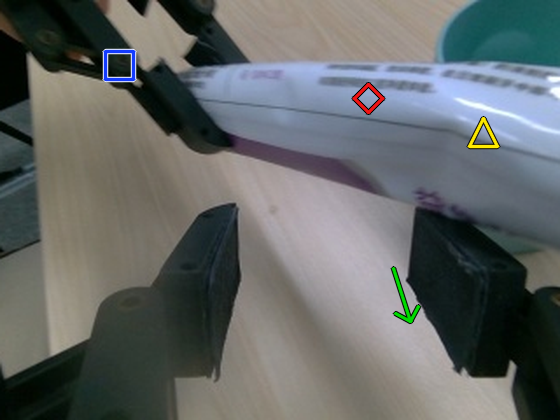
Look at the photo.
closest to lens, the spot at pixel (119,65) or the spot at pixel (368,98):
the spot at pixel (368,98)
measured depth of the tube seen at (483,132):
8.2cm
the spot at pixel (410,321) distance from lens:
18.7cm
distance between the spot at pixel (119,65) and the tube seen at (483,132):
11.7cm
